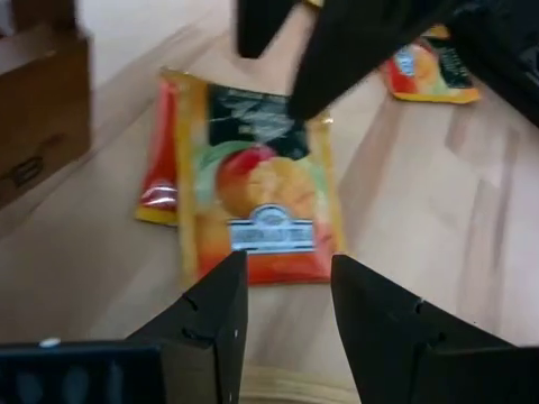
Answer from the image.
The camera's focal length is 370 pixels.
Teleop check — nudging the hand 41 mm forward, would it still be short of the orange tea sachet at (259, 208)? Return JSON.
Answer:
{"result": false}
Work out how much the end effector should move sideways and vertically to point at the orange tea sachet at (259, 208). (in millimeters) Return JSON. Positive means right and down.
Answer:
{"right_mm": -11, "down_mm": -11}
